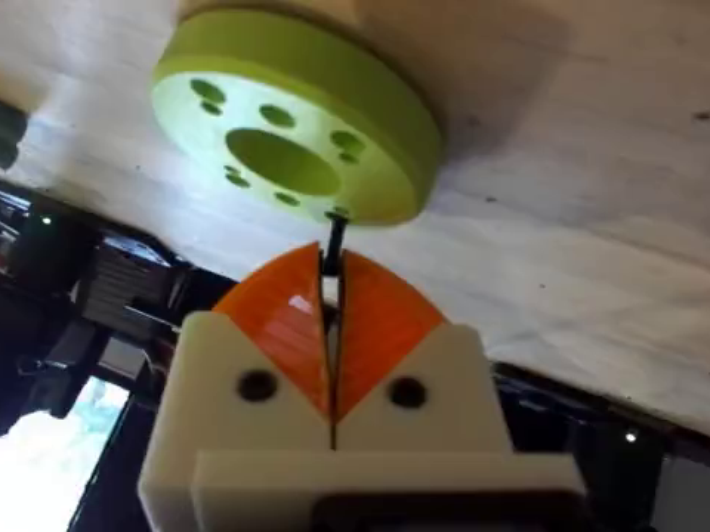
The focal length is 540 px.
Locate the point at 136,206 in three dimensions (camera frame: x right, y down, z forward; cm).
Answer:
(-15.3, -4.2, 37.0)

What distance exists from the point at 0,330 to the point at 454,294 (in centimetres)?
37.1

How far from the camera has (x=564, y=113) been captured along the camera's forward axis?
0.13 metres

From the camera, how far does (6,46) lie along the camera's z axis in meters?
0.20

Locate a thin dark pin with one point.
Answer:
(335, 256)

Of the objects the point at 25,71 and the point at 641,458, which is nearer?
the point at 25,71

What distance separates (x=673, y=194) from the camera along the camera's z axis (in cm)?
14.5

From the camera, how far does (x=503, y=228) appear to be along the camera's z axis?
0.651 feet

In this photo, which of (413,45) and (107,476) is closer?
(413,45)

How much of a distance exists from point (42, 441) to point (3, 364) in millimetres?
2745

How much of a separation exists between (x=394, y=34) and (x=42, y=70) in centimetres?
16.2

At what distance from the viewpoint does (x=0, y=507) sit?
2626mm

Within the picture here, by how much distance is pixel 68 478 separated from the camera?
2.66 m

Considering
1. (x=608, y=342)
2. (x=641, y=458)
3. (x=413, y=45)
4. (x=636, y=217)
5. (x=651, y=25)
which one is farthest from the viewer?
(x=641, y=458)

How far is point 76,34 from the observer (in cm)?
17.4

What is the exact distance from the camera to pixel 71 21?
167mm

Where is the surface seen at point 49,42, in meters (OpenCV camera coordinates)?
(-0.109, -0.080, 0.185)

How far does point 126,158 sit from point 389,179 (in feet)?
0.55
